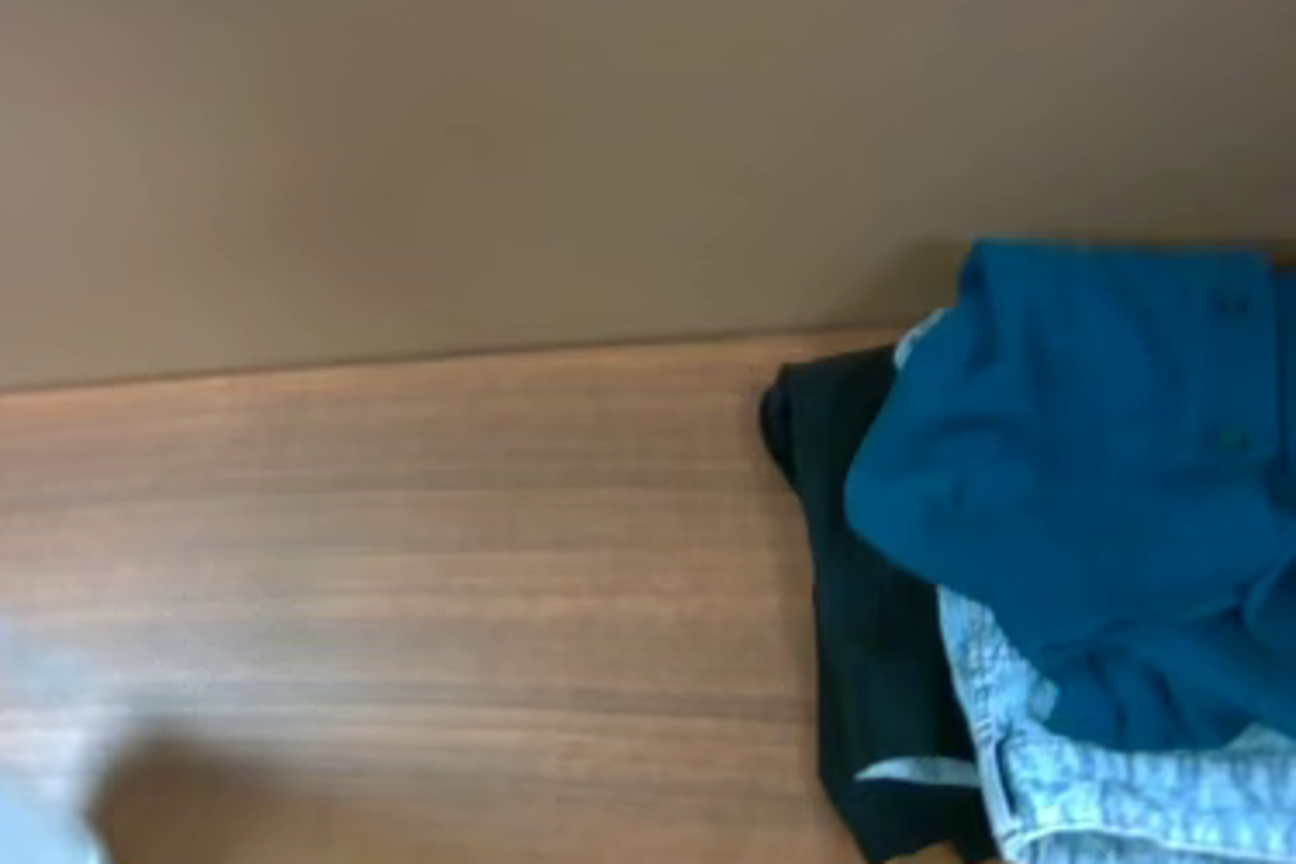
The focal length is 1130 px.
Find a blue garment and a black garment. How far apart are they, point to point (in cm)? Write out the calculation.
Blue garment: at (1173, 461), depth: about 44.6 cm
Black garment: at (889, 717), depth: about 50.1 cm
Offset across the image: about 14.7 cm
Depth offset = 50.1 - 44.6 = 5.5 cm
Straight-line distance = sqrt(offset across the image^2 + depth offset^2) = sqrt(14.7^2 + 5.5^2) = 15.7 cm
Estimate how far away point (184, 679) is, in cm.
65.0
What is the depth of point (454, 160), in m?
0.542
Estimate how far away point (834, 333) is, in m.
0.644
